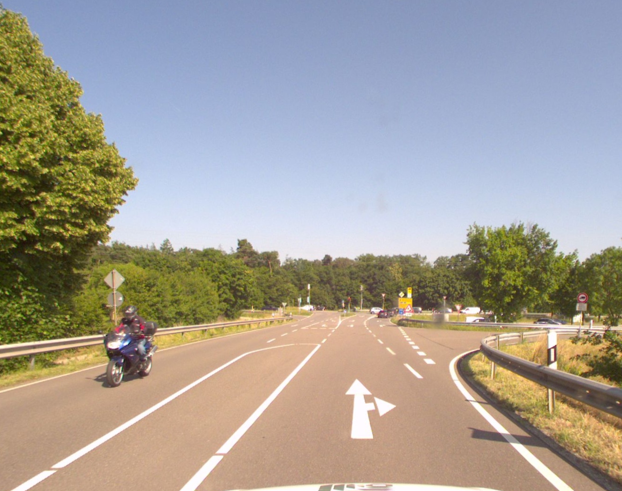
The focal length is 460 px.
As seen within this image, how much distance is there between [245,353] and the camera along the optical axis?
16.7 meters

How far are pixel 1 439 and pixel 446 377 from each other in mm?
8397

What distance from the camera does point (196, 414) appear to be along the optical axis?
674 cm

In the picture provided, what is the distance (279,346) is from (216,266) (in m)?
51.4

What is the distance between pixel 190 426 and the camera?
5.97 meters

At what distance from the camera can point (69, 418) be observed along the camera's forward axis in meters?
6.67

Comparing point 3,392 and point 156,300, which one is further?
point 156,300

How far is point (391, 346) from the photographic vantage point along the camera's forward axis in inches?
777

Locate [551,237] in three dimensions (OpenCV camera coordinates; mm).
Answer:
(21465, -716, 39267)

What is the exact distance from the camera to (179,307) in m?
47.1

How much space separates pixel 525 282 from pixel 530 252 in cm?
406

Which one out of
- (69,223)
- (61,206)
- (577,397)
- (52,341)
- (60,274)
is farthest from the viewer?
(60,274)

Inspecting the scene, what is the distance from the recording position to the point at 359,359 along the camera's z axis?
14.5 metres

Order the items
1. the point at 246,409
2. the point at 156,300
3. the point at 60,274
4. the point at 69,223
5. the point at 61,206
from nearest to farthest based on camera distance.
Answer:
the point at 246,409 < the point at 61,206 < the point at 69,223 < the point at 60,274 < the point at 156,300

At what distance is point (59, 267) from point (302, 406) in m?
14.7

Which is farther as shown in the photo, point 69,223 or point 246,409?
point 69,223

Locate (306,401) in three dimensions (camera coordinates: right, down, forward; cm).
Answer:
(-6, 266, 765)

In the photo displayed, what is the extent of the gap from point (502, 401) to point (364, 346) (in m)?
13.3

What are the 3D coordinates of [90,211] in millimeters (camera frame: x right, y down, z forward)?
(-6656, -929, 14916)

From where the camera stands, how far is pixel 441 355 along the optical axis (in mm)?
15653

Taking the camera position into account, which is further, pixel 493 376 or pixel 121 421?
pixel 493 376

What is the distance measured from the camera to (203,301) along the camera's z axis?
53.1 m

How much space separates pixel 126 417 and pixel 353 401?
11.6 feet
